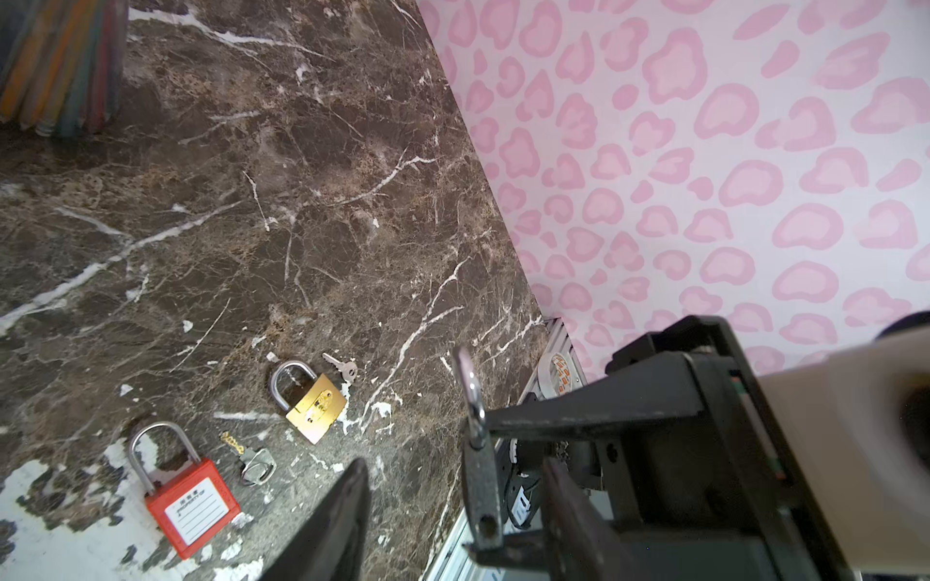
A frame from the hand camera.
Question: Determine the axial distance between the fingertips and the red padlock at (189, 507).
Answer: approx. 7.9 cm

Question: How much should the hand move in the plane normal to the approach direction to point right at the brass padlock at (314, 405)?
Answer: 12.5 cm to the left, 13.7 cm down

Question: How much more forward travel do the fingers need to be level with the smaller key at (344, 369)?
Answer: approx. 21.5 cm

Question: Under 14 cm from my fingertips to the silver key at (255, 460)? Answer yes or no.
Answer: no

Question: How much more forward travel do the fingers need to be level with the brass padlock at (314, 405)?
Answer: approx. 16.6 cm

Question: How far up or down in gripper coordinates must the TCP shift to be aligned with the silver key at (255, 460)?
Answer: 15.5 cm down

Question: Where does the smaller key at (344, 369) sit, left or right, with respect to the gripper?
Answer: left

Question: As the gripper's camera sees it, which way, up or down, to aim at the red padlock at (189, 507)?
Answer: down

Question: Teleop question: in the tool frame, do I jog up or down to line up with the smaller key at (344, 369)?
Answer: down

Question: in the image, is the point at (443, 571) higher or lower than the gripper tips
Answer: lower

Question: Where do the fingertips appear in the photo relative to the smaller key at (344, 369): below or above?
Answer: below

